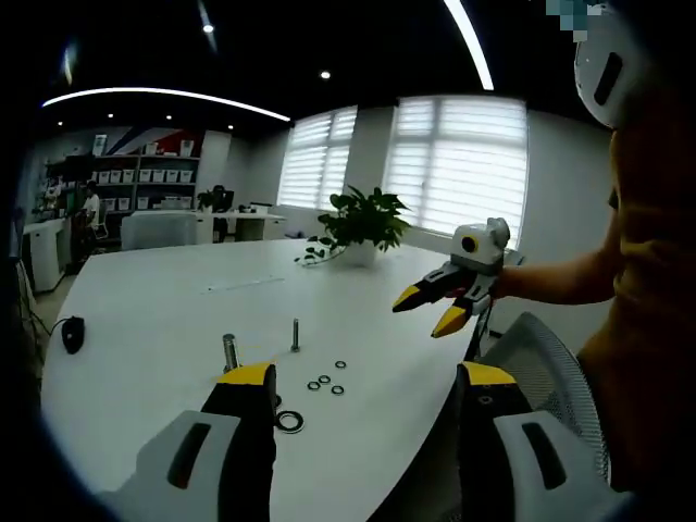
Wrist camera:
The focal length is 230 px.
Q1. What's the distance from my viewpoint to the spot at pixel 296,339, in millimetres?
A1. 386 millimetres

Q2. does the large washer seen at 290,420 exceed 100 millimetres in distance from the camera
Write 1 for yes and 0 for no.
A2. 1

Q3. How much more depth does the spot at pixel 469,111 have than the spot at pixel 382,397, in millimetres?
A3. 1627 millimetres

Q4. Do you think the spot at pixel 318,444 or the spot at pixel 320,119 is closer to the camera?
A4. The spot at pixel 318,444

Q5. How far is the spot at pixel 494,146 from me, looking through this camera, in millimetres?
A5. 1845 millimetres

